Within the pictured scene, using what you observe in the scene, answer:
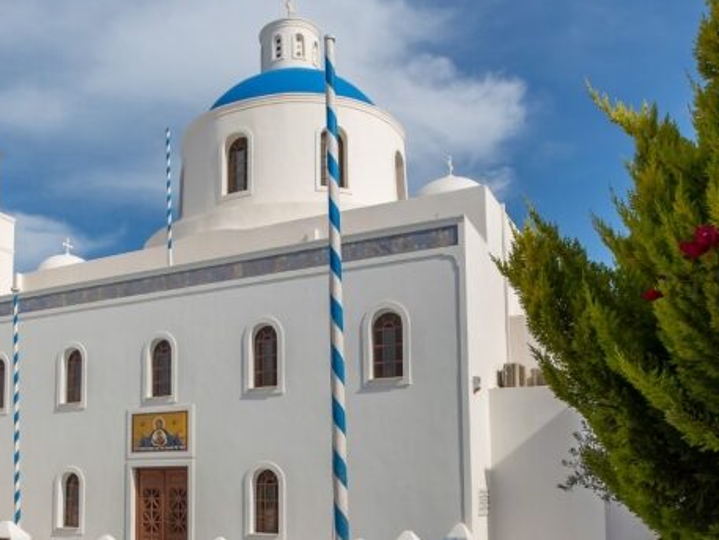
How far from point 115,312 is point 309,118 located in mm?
5150

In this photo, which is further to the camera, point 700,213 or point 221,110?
point 221,110

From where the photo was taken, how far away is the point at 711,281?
2.95 m

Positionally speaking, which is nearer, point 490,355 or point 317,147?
point 490,355

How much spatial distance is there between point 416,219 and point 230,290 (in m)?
3.08

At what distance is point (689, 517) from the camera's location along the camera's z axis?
3329 mm

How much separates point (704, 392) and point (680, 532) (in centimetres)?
58

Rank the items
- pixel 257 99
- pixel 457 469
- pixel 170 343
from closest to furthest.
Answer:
pixel 457 469 < pixel 170 343 < pixel 257 99

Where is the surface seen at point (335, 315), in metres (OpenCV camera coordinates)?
(-0.29, 0.49, 9.81)

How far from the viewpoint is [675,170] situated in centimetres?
328

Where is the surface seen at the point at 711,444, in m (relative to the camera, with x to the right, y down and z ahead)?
(1.07, 0.54, 3.02)

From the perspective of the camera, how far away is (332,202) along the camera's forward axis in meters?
10.00

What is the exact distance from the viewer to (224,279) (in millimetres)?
13985

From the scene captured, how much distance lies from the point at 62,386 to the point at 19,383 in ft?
3.33

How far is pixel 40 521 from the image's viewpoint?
14722 millimetres

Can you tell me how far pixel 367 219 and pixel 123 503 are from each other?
19.6 ft

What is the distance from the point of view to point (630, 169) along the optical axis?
3.52 meters

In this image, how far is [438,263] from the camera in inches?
498

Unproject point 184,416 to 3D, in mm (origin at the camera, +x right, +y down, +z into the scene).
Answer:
(-2736, 2278, 13758)

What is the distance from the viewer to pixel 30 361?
15.5 meters

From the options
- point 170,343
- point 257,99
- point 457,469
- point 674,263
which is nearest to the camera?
point 674,263

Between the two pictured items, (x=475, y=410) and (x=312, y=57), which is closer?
(x=475, y=410)

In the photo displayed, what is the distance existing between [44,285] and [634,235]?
1480 cm
